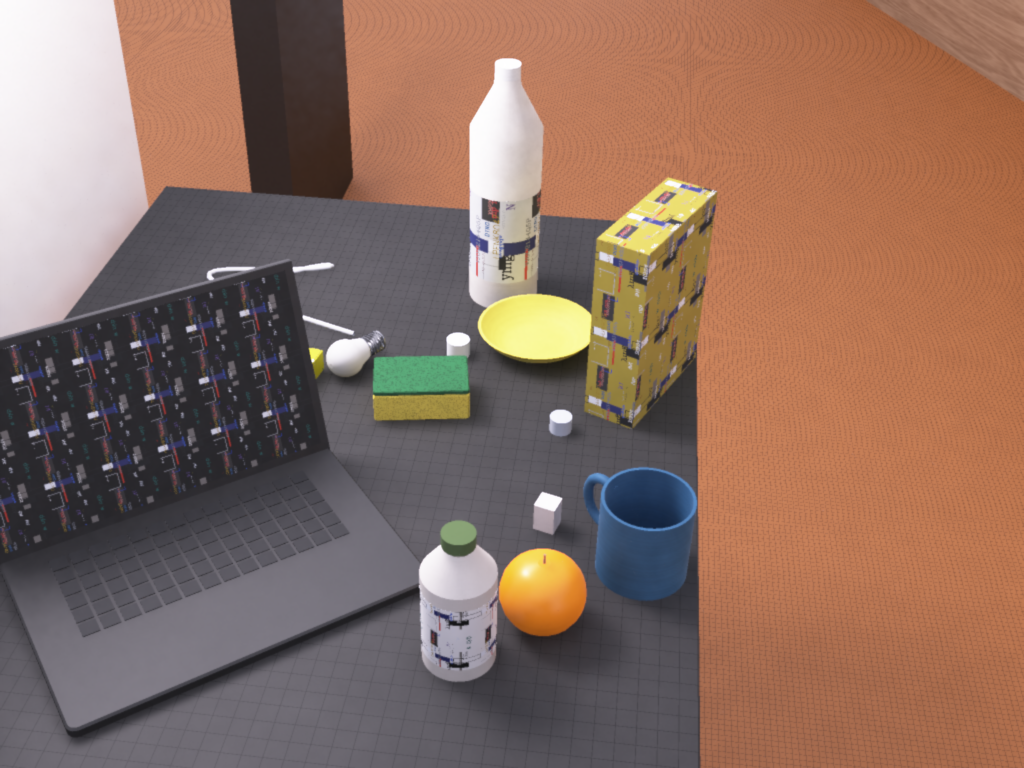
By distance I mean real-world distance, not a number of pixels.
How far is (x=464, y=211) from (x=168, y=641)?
2.871ft

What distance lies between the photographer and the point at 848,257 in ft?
11.267

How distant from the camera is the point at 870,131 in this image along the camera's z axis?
13.561ft

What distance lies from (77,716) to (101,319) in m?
0.363

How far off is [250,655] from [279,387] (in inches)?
11.83

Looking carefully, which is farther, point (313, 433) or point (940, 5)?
point (940, 5)

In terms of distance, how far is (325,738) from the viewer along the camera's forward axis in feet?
3.344

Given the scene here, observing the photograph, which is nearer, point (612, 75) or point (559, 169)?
point (559, 169)

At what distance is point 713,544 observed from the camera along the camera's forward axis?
97.38 inches

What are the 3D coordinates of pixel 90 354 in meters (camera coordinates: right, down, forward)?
(-0.398, -0.028, 1.151)

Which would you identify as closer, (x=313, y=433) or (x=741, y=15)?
(x=313, y=433)

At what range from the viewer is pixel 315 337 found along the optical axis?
1.503 meters

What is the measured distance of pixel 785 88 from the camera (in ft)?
14.507

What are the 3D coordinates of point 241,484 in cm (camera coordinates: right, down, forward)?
(-27.9, 10.4, 125.9)

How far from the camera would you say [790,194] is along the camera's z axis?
3.741 m

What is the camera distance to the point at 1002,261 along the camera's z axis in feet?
11.274

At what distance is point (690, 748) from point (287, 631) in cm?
36.9

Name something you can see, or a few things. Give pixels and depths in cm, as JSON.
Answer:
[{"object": "box", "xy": [648, 300], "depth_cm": 127.6}, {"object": "bowl", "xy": [536, 328], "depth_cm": 152.4}]
